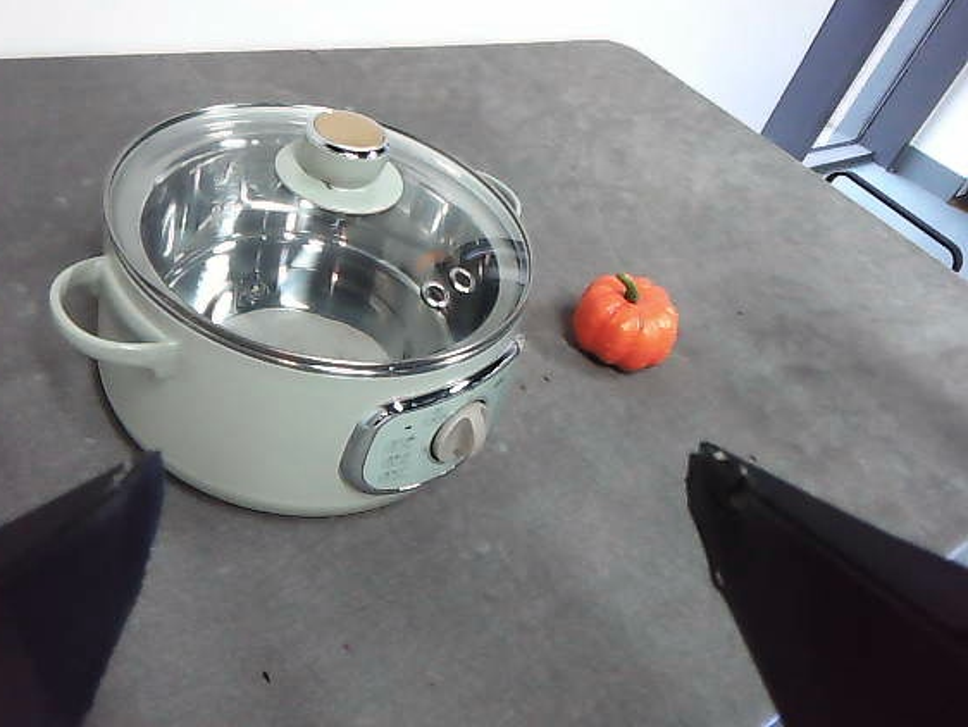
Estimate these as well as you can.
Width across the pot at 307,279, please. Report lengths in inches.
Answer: It measures about 9.0 in.
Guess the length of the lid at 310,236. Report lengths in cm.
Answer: About 23.9 cm, I think.
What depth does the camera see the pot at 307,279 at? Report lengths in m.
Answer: It's about 0.560 m away.
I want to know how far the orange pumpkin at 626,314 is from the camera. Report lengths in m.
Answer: Maybe 0.600 m.
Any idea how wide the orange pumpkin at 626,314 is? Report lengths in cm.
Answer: Around 7.9 cm, I'd say.
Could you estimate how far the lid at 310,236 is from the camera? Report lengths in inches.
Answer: Estimated at 21.1 in.
